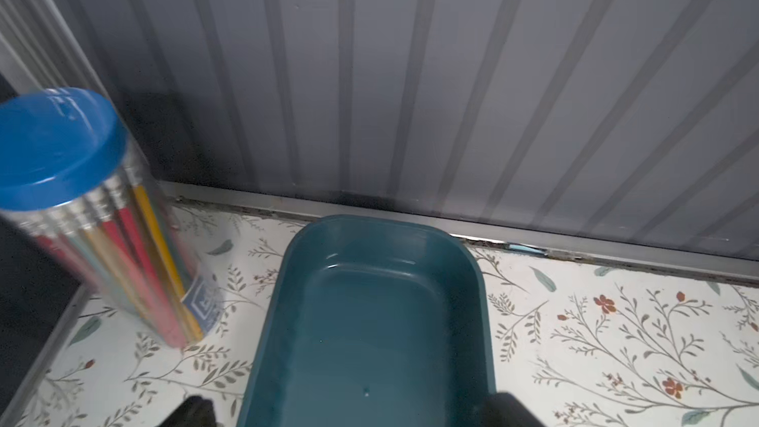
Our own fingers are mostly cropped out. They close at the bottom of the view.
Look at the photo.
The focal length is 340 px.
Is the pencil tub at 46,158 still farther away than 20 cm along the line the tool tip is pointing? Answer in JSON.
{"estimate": false}
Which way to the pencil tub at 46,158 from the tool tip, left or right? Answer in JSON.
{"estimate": "left"}
